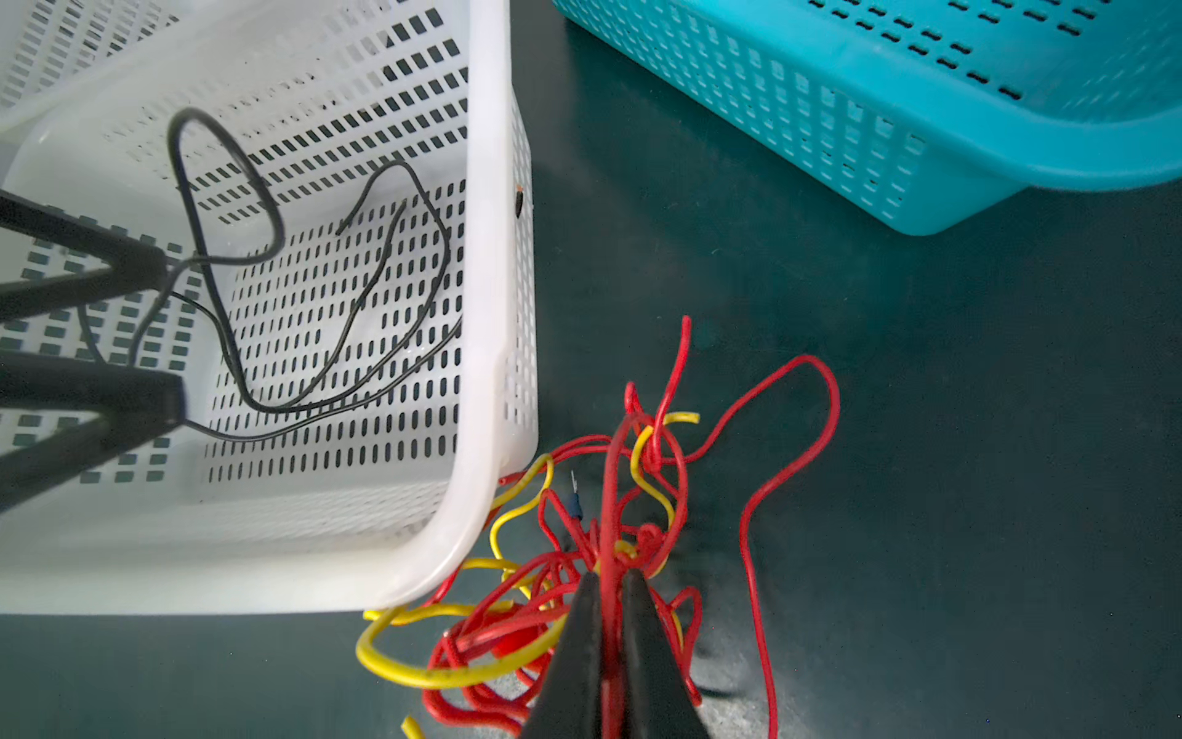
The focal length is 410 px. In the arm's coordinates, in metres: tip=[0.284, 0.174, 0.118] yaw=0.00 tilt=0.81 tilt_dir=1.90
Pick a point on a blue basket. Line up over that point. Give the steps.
Blue basket: at (929, 103)
Going straight down, the gripper lands at: (670, 553)
Offset right in the image ≈ 0.086 m
Offset up in the image ≈ 0.114 m
Image right, in the arm's axes = (cos(yaw), sin(yaw)) = (cos(0.00), sin(0.00)) = (1.000, 0.000)
Image up, in the arm's axes = (-sin(yaw), cos(yaw)) = (0.000, 1.000)
Move = offset right · image right + offset up · image up = 0.086 · (1.000, 0.000) + 0.114 · (0.000, 1.000) = (0.086, 0.114) m
Goal = tip + move = (0.284, 0.174) + (0.086, 0.114) = (0.370, 0.288) m
Distance to move = √(0.086² + 0.114²) = 0.143 m
Lined up before moving (within 0.02 m)? 0.143 ≥ 0.02, so no
